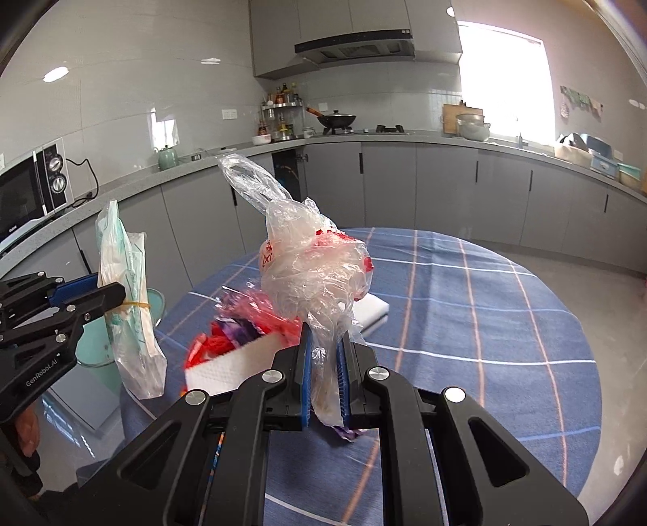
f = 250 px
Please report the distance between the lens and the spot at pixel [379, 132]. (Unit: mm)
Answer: 1641
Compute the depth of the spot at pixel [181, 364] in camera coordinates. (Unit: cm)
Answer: 23.3
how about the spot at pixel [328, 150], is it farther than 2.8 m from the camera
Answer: No
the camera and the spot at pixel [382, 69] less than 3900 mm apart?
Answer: Yes
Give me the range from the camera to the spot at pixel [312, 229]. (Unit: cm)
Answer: 13.0
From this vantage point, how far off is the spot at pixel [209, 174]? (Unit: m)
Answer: 1.002
